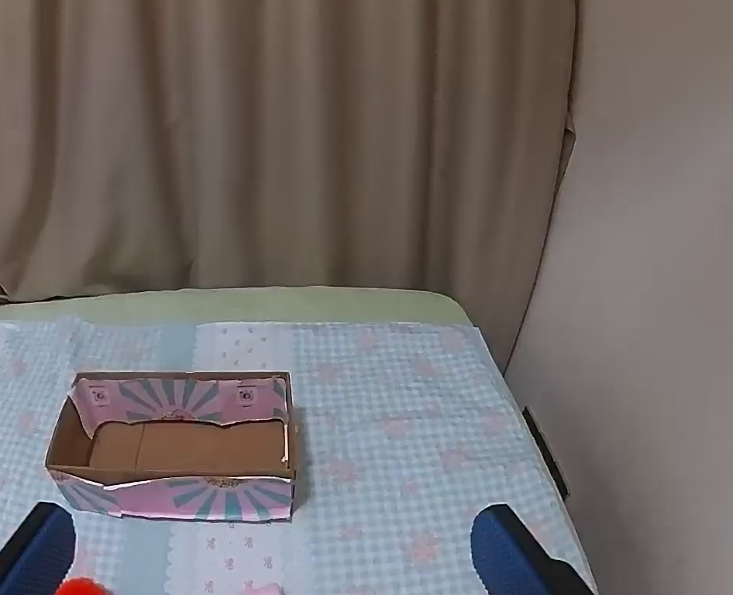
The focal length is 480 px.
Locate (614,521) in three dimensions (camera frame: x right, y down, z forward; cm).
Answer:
(46.8, 36.9, 71.0)

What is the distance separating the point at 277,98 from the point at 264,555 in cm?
80.1

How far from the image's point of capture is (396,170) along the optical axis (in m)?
1.00

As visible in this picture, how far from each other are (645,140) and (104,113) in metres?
0.97

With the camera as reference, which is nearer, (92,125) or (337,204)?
(92,125)

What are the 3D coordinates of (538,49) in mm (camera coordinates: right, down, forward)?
(361, -496, 819)

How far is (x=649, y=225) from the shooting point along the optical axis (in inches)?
27.14

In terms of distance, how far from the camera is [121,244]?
0.93 m

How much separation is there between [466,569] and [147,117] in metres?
0.94

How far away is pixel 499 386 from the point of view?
2.751 ft

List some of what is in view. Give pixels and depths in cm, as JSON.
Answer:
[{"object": "bed", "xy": [424, 466], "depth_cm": 67.0}, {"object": "cardboard box", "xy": [176, 446], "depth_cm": 62.7}]

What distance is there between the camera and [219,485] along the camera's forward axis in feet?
1.68

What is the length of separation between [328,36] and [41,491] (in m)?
0.92

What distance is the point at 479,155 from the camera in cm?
94.8

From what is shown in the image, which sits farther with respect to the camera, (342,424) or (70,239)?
(70,239)

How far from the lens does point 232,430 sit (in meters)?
0.67

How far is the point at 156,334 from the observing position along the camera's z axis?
837 mm

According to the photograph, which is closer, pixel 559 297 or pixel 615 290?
pixel 615 290
